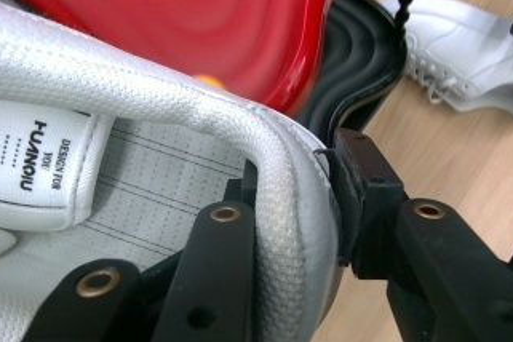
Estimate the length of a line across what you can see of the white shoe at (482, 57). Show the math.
Real size ≈ 12.0 cm
Edges: (465, 111), (496, 17)
Apparent size = √((496 − 465)² + (111 − 17)²) = 99 px
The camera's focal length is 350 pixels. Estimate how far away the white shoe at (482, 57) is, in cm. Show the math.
Depth = focal length × real size ÷ apparent size = 350 × 12.0 ÷ 99 = 42.4 cm
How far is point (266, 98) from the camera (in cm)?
21.2
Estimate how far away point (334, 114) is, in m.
0.42
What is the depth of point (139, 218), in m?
0.15
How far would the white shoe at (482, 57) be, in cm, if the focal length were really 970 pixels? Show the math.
Depth = focal length × real size ÷ apparent size = 970 × 12.0 ÷ 99 = 117.6 cm
